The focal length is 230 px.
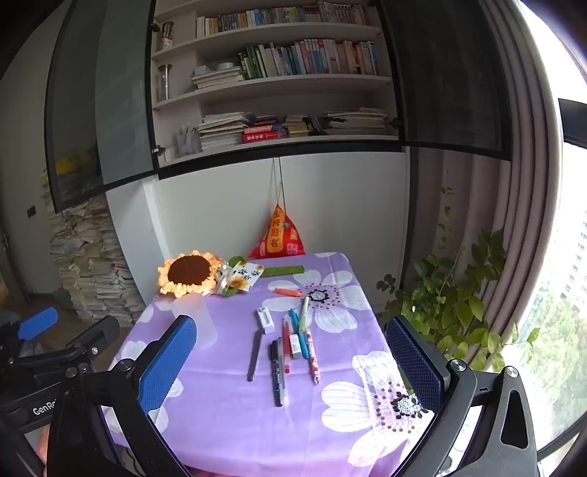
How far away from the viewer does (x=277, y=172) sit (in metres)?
0.808

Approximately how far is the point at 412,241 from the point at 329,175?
1.707 feet

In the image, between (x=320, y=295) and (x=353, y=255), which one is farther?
(x=353, y=255)

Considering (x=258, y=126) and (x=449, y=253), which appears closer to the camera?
(x=449, y=253)

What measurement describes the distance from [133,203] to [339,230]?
0.870 meters

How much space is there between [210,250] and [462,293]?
958mm

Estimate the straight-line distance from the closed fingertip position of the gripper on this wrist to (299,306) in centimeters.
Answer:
39.0

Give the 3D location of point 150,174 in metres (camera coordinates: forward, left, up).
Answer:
(0.726, 0.550, 0.299)

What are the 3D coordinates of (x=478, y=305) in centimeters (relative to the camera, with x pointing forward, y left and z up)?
(46.3, -53.1, -15.5)

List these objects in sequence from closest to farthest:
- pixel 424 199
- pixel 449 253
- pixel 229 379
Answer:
pixel 229 379 < pixel 449 253 < pixel 424 199

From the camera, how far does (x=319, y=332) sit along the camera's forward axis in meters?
0.429

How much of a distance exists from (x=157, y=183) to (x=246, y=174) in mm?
383

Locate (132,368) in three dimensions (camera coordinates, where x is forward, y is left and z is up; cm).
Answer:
(6.1, 6.0, -4.5)

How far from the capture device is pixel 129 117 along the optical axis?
625 millimetres

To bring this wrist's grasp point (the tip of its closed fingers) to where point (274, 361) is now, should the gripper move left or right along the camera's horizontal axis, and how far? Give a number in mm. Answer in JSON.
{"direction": "left", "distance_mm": 31}

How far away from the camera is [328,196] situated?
0.857m

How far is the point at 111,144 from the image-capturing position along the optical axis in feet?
2.117

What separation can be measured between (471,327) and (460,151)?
542 millimetres

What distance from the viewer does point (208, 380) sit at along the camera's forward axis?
33.3 centimetres

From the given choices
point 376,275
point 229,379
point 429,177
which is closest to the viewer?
point 229,379

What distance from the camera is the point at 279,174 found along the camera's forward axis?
0.812m

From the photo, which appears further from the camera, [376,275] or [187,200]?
[376,275]

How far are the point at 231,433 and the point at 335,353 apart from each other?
0.227 m

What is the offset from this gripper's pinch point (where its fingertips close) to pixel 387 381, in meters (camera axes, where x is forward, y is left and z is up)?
(0.171, -0.156, -0.176)

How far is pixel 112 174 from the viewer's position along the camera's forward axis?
0.698 m

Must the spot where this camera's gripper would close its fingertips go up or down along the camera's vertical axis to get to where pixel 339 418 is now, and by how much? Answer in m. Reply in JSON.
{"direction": "down", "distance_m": 0.208}

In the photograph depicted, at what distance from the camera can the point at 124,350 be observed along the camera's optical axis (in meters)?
0.380
